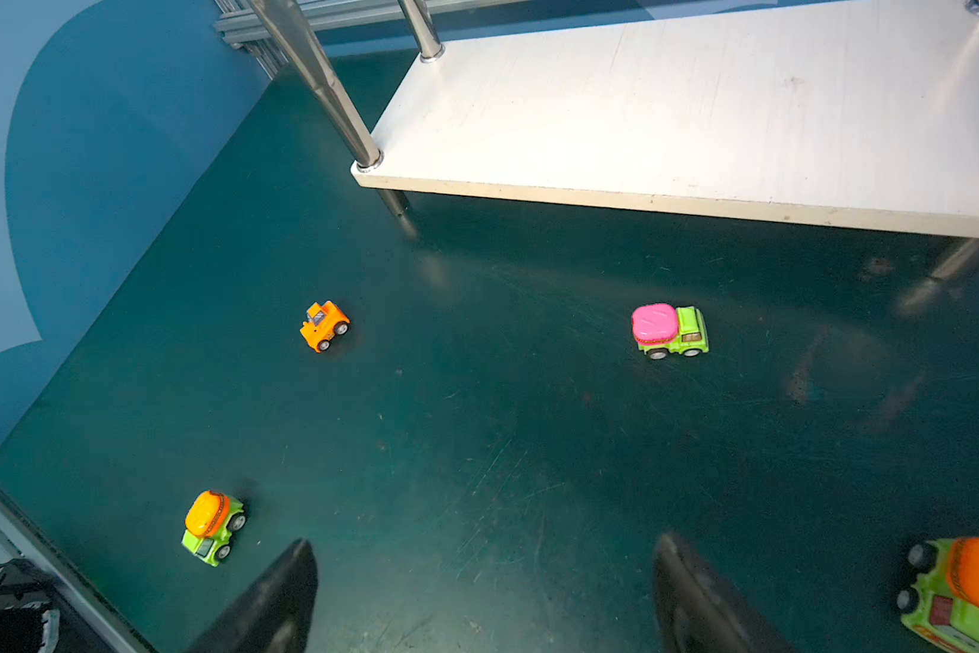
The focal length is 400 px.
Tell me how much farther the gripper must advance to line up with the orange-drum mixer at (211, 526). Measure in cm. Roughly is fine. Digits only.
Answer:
16
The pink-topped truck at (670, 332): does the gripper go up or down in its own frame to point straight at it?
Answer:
down
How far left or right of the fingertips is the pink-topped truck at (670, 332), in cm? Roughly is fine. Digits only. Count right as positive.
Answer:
14
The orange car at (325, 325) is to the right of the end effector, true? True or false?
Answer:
false
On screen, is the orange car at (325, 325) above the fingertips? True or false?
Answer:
true
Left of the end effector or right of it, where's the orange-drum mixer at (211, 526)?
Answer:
left
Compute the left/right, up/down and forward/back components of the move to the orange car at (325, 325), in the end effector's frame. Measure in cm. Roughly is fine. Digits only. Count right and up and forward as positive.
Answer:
(-14, -9, 29)
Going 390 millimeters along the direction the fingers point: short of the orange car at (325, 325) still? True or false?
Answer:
false
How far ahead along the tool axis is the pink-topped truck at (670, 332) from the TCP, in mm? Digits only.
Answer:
183
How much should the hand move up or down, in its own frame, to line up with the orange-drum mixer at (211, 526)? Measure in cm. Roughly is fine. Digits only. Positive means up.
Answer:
-19
